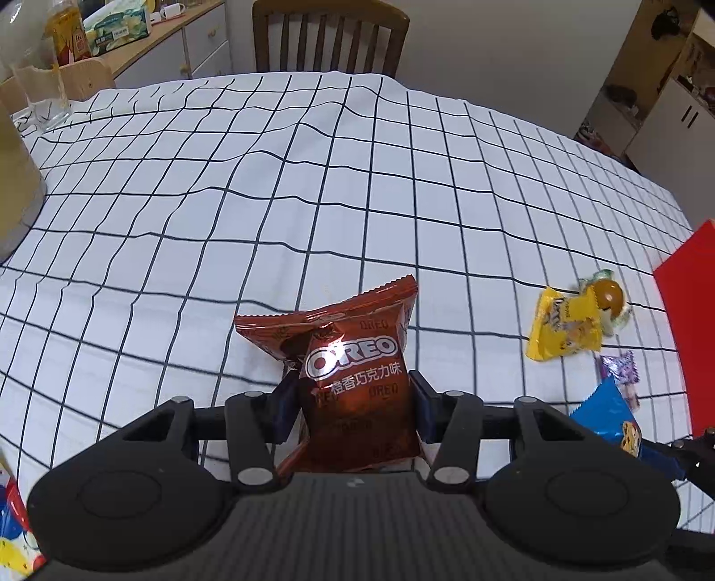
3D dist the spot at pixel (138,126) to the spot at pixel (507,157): 16.1 inches
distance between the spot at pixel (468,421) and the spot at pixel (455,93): 44.2 inches
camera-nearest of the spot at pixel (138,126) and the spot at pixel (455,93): the spot at pixel (138,126)
